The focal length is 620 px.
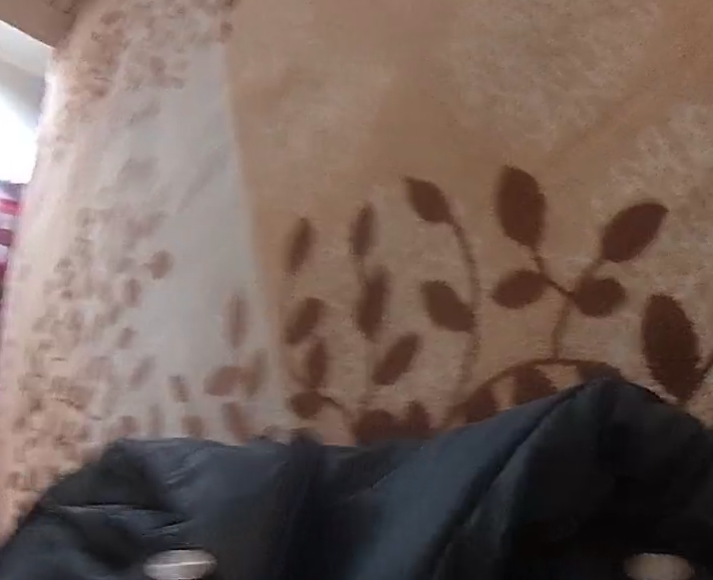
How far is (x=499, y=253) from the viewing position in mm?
211

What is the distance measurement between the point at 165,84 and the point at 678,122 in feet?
1.646

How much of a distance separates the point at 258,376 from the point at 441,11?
0.650 ft

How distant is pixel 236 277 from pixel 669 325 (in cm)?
23.6

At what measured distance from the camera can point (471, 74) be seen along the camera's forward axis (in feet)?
0.813

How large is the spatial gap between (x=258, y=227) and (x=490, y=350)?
0.574ft

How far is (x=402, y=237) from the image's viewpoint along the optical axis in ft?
0.819

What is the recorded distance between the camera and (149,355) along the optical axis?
394 millimetres

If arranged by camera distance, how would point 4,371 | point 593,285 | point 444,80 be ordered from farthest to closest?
point 4,371, point 444,80, point 593,285

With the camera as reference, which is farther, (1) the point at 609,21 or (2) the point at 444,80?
(2) the point at 444,80

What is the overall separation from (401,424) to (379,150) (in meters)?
0.126

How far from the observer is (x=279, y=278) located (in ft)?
1.006

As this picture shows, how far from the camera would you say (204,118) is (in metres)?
0.447

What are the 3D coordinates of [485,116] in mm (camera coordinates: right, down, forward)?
(50, -69, 235)

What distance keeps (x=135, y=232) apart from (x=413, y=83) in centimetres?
29.7

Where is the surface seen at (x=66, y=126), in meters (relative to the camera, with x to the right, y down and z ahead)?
(-0.483, -0.267, 0.921)

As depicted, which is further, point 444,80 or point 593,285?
point 444,80

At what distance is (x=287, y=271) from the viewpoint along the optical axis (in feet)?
0.997

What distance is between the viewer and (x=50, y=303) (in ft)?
2.122

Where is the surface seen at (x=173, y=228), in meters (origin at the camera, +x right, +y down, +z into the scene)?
(-0.129, -0.044, 0.424)

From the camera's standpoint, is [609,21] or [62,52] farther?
[62,52]

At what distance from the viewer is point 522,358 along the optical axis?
19.2 centimetres

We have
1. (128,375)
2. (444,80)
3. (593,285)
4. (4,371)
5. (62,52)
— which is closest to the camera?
(593,285)
